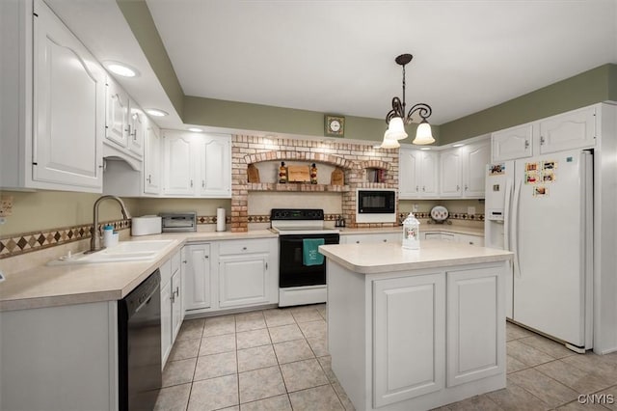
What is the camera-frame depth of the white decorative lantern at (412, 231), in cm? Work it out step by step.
Edge pixels: (411, 212), (410, 250)
Physical size across the view ≈ 27.7 cm
Apparent size = √((411 - 410)² + (250 - 212)²) = 38 px
Focal length ≈ 250 px
Distance from the camera = focal length × physical size / apparent size = 250 × 27.7 / 38 = 182.2 cm
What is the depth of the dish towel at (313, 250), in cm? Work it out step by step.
Edge pixels: (313, 238), (313, 265)
Physical size across the view ≈ 33.9 cm
Apparent size = 265 - 238 = 27 px
Distance from the camera = focal length × physical size / apparent size = 250 × 33.9 / 27 = 313.9 cm
